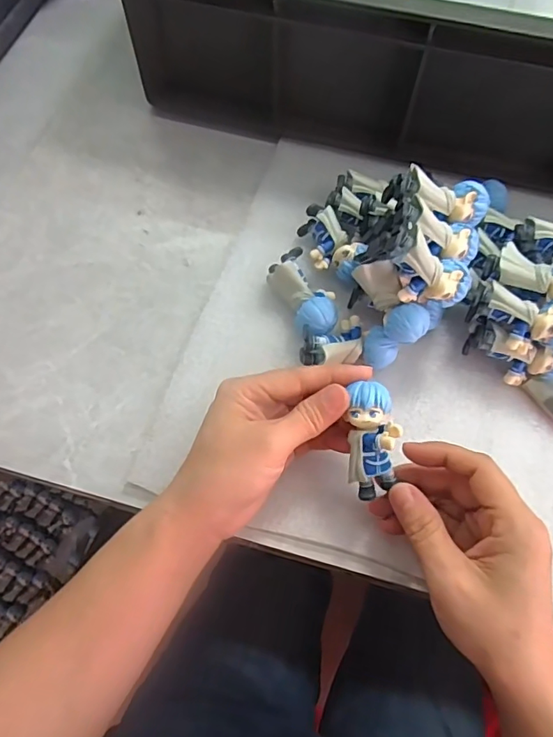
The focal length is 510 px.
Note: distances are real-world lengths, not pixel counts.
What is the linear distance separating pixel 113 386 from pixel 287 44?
27.1 cm

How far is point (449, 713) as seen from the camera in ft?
1.471

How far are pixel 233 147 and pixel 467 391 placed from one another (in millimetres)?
284

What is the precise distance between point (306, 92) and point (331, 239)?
12.8 centimetres

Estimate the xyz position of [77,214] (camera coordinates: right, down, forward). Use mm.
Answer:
(-157, -122, 402)

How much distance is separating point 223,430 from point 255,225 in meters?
0.193

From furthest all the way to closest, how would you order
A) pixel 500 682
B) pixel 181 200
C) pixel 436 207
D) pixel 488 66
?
1. pixel 181 200
2. pixel 488 66
3. pixel 436 207
4. pixel 500 682

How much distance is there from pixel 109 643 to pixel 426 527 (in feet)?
0.562

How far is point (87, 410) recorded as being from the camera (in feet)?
1.094

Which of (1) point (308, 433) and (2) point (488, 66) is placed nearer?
(1) point (308, 433)

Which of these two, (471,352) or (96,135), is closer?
(471,352)

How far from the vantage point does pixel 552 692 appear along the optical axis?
0.761ft

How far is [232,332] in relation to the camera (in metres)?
0.354

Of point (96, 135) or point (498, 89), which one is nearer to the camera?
point (498, 89)

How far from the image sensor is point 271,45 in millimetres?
365

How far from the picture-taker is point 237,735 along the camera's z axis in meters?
0.421

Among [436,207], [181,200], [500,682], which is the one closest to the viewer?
[500,682]

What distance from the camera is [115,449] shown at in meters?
0.321

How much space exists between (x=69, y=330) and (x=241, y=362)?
12.4 centimetres

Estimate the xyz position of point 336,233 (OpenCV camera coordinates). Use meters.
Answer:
(0.043, -0.095, 0.359)

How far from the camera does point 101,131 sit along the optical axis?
441mm

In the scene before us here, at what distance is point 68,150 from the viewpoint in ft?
1.410

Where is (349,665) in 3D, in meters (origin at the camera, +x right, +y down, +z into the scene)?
(0.075, 0.304, 0.521)
